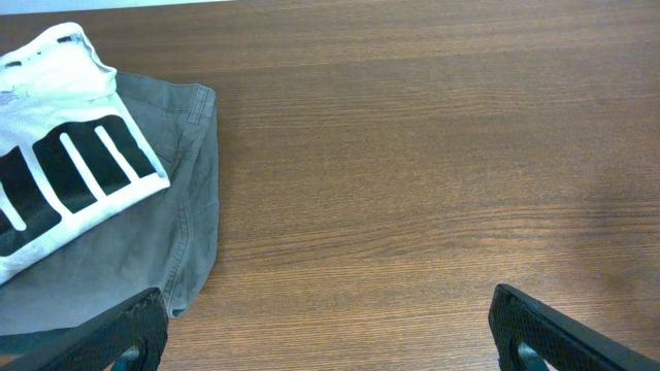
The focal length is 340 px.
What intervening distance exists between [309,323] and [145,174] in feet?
0.672

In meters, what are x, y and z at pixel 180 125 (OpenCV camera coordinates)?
(-0.168, -0.068, 0.372)

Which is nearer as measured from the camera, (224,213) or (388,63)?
(224,213)

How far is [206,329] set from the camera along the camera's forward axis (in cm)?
32.6

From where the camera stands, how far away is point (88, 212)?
27.1 cm

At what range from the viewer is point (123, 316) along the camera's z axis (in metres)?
0.076

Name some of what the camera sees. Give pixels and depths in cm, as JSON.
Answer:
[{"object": "clothes", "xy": [62, 103], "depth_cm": 30.7}]

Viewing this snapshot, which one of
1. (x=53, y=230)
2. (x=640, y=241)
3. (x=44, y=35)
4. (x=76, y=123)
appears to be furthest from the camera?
(x=640, y=241)

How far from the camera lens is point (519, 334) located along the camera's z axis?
8.2 cm

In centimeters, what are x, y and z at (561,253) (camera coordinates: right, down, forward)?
(24.7, 7.1, 35.6)

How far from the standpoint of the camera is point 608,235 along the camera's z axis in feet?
1.195

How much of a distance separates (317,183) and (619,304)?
33.6 cm

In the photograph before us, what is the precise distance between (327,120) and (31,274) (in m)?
0.331

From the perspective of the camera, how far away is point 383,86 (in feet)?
1.493

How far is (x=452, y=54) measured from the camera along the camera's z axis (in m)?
0.479

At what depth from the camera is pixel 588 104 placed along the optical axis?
0.440m

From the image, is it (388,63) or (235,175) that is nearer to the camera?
(235,175)

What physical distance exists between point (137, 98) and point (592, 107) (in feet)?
1.870
